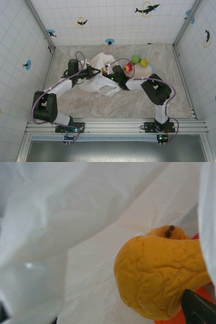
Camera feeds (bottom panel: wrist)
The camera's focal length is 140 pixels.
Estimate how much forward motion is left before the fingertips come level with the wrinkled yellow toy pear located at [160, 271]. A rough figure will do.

approx. 5 millimeters

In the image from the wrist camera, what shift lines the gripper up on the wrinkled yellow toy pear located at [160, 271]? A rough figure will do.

right: 25 millimeters and up: 18 millimeters

